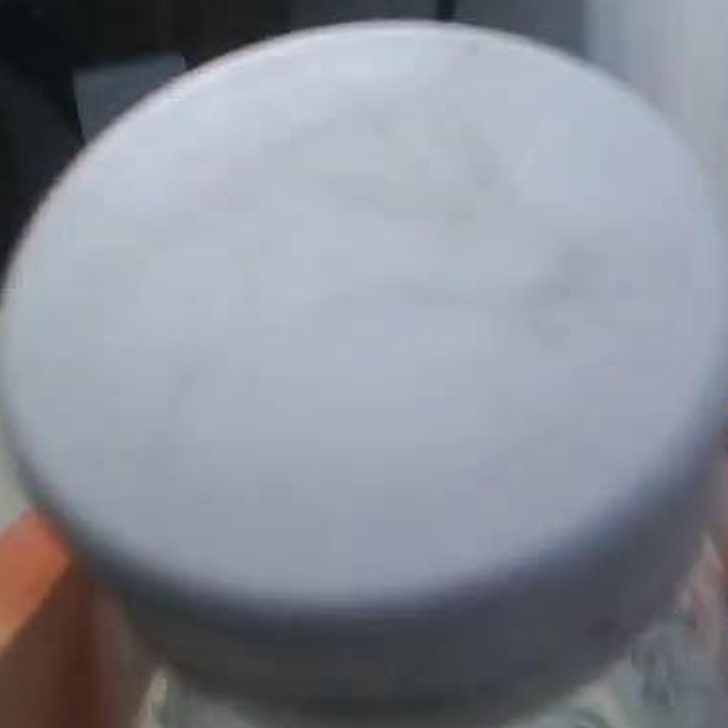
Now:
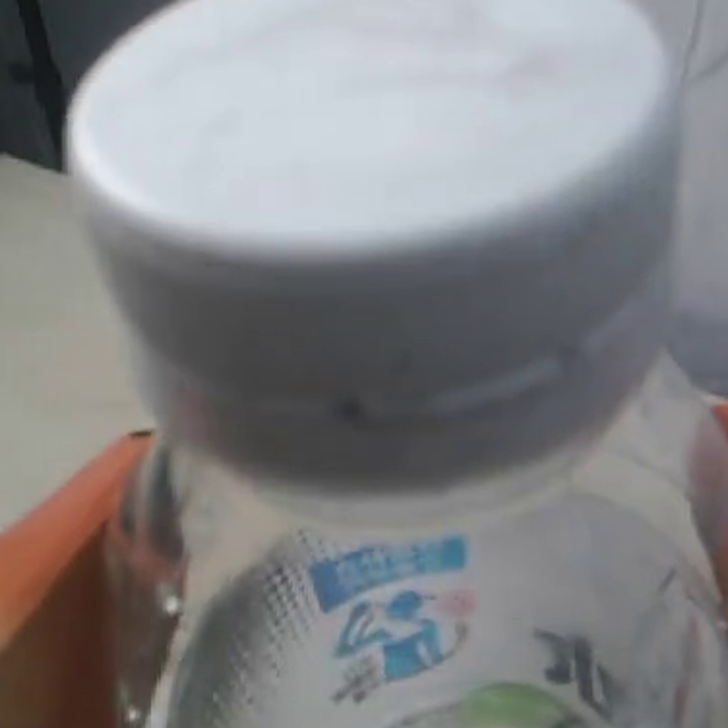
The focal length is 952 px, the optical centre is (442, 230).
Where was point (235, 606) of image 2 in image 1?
out of view
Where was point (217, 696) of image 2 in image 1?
out of view
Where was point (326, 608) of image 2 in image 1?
out of view
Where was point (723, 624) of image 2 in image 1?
moved
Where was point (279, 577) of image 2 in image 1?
out of view
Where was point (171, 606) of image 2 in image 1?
moved
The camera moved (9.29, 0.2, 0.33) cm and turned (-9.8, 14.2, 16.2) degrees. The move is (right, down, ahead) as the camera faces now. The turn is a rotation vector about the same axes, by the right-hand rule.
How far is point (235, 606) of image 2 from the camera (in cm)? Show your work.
Match in image 1: out of view, so can't triangulate
Depth by eye: about 8.7 cm
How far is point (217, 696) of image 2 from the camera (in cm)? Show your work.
Match in image 1: out of view, so can't triangulate
Depth by eye: about 8.7 cm
